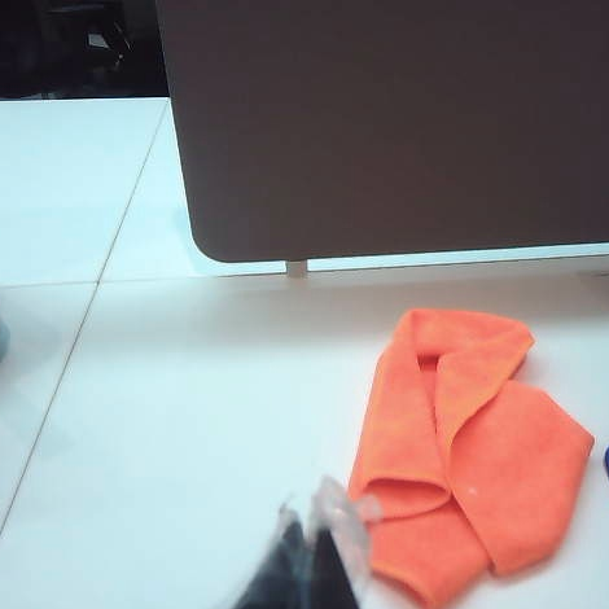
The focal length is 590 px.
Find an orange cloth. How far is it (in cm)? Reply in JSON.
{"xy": [469, 454], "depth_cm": 40.3}
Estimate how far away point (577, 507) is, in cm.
38.7
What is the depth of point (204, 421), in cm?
44.2
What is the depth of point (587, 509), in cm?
38.6
